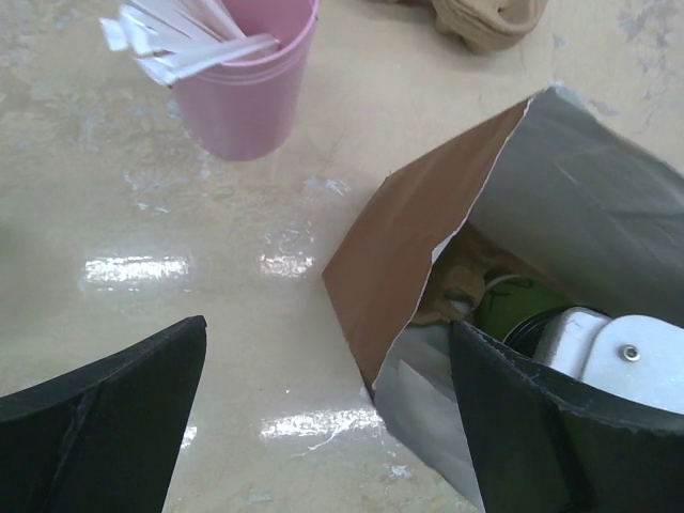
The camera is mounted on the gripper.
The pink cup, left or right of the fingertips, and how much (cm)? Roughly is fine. left: 7
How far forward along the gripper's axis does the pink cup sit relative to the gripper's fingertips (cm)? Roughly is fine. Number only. 19
